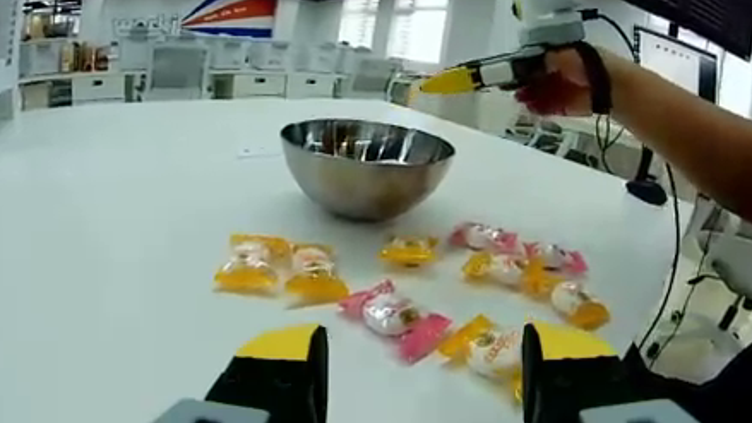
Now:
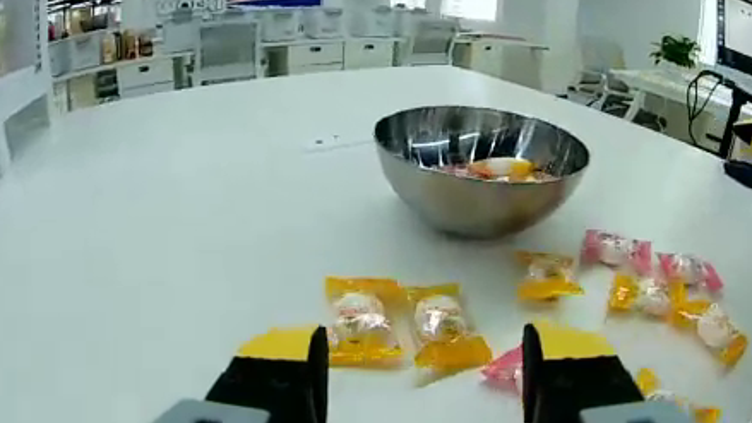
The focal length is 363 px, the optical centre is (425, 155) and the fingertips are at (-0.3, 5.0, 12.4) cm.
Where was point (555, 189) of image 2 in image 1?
[421, 174]
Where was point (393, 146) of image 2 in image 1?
[295, 141]
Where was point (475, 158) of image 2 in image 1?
[366, 159]
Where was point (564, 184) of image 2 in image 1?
[429, 170]
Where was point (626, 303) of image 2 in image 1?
[478, 271]
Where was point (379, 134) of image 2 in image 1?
[285, 134]
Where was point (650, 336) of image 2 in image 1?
[503, 299]
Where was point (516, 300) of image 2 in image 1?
[381, 264]
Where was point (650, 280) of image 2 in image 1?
[504, 256]
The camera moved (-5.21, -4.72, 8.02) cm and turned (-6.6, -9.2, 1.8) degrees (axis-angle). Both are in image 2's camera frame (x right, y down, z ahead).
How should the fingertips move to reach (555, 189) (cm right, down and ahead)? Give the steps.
Match in image 1: (421, 174)
Lens distortion: too large to triangulate
Depth: about 25.5 cm
Right of the camera: about 9.6 cm
Down from the camera: about 2.5 cm
Offset = (right, down, depth) - fingertips = (9.6, 2.5, 25.5) - (-0.3, 5.0, 12.4) = (9.9, -2.5, 13.1) cm
Between the fingers? no
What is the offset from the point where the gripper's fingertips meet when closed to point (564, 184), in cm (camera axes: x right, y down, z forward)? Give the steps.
Match in image 1: (429, 170)
Lens distortion: too large to triangulate
Depth: about 25.6 cm
Right of the camera: about 10.3 cm
Down from the camera: about 2.2 cm
Offset = (right, down, depth) - fingertips = (10.3, 2.2, 25.6) - (-0.3, 5.0, 12.4) = (10.6, -2.8, 13.2) cm
Between the fingers? no
